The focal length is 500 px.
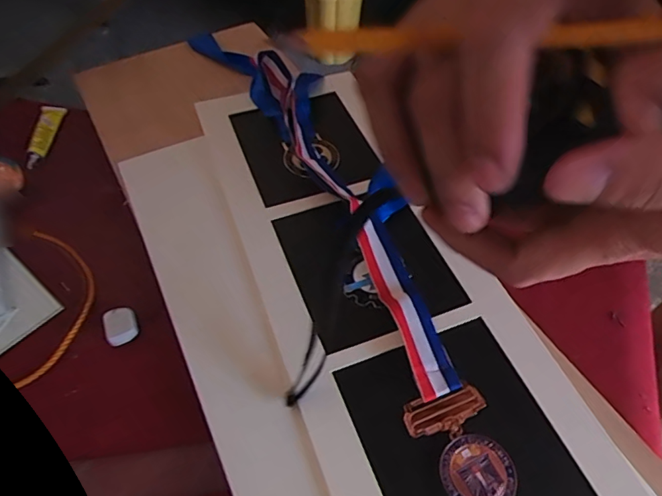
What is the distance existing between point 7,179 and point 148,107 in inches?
5.23

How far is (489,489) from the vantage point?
10.28 inches

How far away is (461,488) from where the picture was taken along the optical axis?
262mm

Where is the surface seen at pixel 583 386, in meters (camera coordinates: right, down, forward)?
(0.153, 0.084, 0.304)

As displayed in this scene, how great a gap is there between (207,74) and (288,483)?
376 millimetres

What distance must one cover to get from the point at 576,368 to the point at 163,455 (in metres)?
0.253

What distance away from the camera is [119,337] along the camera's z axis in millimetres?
328

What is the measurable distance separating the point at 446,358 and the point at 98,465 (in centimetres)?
21.2

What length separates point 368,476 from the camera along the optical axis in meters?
0.272

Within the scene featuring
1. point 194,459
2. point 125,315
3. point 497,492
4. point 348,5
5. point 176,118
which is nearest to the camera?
point 497,492

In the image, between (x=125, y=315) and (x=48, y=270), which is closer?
(x=125, y=315)

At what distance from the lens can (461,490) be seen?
261 mm

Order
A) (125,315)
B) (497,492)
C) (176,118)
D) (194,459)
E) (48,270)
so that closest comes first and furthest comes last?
(497,492) < (194,459) < (125,315) < (48,270) < (176,118)

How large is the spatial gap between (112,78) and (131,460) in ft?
1.182

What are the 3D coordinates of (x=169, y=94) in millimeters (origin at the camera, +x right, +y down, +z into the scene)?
(-149, -142, 465)

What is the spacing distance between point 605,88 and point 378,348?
19.6 centimetres

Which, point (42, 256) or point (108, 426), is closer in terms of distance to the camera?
point (108, 426)

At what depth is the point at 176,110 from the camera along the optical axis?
46.2 centimetres

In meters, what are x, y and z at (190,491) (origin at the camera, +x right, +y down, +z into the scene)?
(-0.078, 0.136, 0.280)

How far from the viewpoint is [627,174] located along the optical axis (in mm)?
144

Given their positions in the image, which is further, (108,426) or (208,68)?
(208,68)

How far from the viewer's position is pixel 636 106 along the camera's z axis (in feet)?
0.514

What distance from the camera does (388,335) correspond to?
31.5 cm
